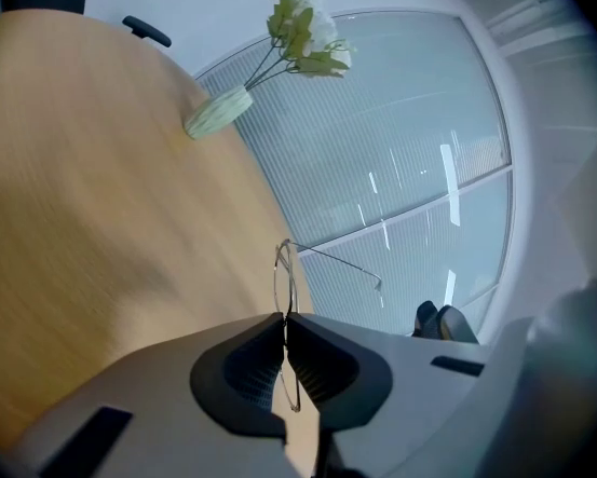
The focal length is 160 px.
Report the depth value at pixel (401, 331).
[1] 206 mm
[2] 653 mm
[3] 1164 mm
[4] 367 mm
3
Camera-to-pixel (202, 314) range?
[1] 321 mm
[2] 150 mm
2
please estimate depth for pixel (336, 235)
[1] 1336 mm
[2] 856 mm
2
